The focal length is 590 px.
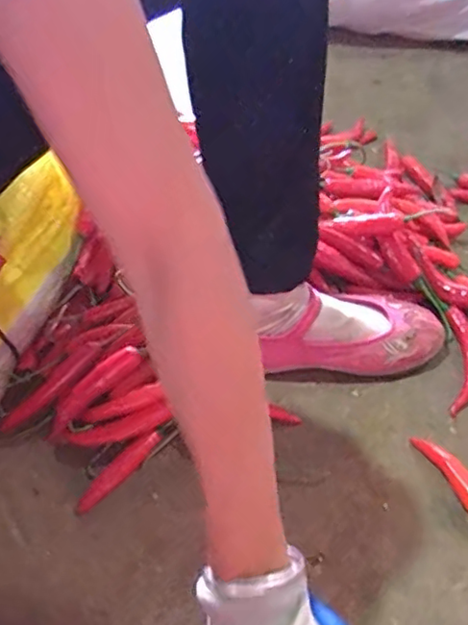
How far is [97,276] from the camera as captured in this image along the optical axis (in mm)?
634

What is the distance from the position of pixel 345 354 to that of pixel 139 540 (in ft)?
0.81

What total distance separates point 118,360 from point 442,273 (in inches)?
13.56

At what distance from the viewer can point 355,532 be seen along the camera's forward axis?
47.2cm

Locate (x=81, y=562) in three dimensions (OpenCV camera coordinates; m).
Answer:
(-0.125, 0.207, 0.482)

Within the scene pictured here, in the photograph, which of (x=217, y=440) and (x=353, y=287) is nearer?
(x=217, y=440)

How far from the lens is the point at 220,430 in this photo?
33.3cm

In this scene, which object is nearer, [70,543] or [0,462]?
[70,543]

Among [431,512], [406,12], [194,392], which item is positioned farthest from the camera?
[406,12]

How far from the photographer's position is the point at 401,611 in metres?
0.42

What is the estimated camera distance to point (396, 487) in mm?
488

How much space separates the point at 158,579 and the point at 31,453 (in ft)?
0.56

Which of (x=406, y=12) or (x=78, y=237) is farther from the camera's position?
(x=406, y=12)

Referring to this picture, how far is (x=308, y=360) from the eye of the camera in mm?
551

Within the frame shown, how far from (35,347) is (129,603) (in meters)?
0.27

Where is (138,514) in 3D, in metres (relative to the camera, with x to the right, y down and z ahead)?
(-0.081, 0.174, 0.500)

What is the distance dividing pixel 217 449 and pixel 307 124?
0.27 metres

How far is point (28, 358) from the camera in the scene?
60.7cm

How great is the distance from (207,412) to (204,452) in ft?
0.08

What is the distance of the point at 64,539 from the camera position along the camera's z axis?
49.5 centimetres

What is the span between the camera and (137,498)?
0.51 metres

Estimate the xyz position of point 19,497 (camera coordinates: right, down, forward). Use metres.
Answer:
(-0.186, 0.163, 0.523)

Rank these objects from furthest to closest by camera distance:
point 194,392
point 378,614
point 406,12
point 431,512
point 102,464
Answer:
point 406,12, point 102,464, point 431,512, point 378,614, point 194,392
